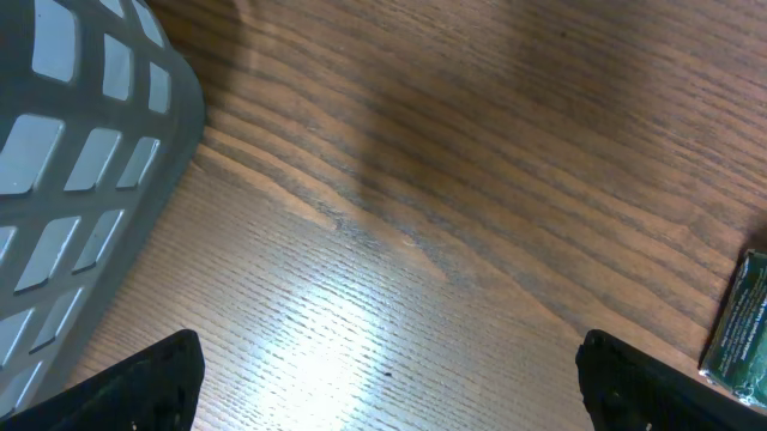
**Give me the side offset to the dark green packet at column 734, row 365, measured from the fingertips.
a) right by 155 mm
b) left by 155 mm**
a

**Relative to the gripper's current aim, how far over and up or down is the grey basket at column 102, row 107?
a) left by 89 mm / down by 50 mm
b) left by 89 mm / up by 50 mm
c) right by 89 mm / down by 50 mm
d) right by 89 mm / up by 50 mm**
b

**which way in the cam pic up or down so the jaws face the dark green packet at column 734, row 365
a) up
b) down**
b

